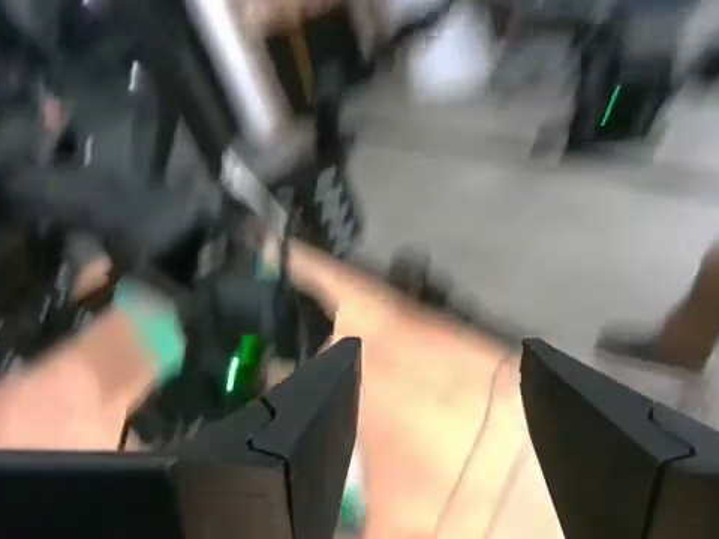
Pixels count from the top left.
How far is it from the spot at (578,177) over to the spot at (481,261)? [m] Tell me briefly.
It's about 0.71 meters.
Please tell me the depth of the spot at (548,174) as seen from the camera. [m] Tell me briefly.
Depth: 2.29 meters.
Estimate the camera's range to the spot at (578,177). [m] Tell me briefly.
About 2.20 meters.
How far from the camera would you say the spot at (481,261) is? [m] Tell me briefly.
Looks like 1.93 meters.
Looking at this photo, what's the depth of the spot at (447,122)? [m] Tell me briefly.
It's 3.09 meters away.
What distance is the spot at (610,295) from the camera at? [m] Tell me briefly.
The camera is 1.59 meters from the spot at (610,295).
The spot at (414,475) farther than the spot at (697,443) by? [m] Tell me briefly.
The gap is 0.37 meters.
